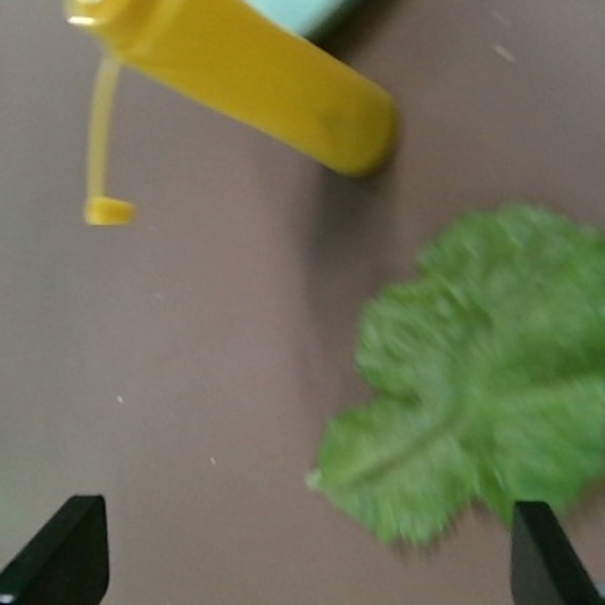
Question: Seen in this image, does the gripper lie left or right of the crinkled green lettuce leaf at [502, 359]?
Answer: left

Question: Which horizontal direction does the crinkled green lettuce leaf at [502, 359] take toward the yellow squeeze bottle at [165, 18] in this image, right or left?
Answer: left

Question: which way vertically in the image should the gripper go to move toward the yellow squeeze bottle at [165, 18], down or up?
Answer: up

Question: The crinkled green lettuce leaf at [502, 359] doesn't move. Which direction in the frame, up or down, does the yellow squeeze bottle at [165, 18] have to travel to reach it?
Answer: down

